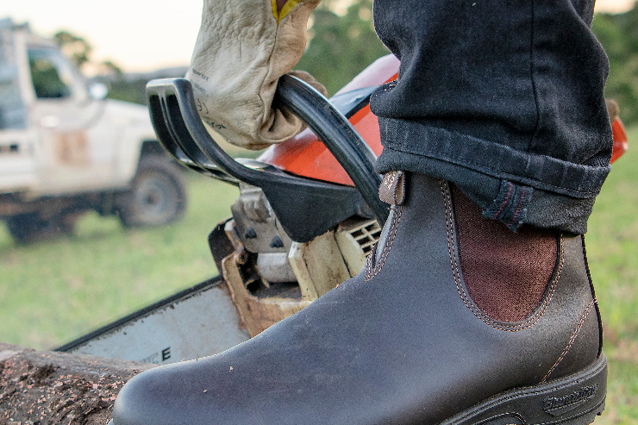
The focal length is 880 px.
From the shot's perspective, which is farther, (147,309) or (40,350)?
(147,309)

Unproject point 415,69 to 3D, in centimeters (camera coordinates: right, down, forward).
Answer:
(9, -14, 91)

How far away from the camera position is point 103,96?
755cm

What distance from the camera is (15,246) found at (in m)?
9.26

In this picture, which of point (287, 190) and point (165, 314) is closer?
point (287, 190)

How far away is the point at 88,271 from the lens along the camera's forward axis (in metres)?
6.26

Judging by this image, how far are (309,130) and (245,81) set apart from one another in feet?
0.60

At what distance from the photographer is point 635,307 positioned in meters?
3.55

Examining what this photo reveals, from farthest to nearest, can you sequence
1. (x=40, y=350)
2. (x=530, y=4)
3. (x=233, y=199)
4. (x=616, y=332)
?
(x=616, y=332) → (x=233, y=199) → (x=40, y=350) → (x=530, y=4)

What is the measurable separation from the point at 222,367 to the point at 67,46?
9906 mm

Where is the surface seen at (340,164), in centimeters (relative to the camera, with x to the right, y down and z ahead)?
(3, -7, 132)

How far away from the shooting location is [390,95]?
948mm

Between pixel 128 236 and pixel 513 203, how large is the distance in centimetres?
826

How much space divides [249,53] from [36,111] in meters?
8.57

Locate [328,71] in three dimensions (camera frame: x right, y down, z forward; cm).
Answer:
(2, -41, 271)

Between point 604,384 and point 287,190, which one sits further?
point 287,190

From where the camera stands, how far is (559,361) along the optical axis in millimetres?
1016

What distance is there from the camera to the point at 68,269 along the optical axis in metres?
6.53

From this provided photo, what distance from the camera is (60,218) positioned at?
374 inches

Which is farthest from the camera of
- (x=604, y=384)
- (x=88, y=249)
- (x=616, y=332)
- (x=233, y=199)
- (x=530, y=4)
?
(x=88, y=249)

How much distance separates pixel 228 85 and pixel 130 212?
8.64 m

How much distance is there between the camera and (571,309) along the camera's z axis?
3.34 feet

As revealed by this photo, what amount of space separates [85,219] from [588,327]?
10811mm
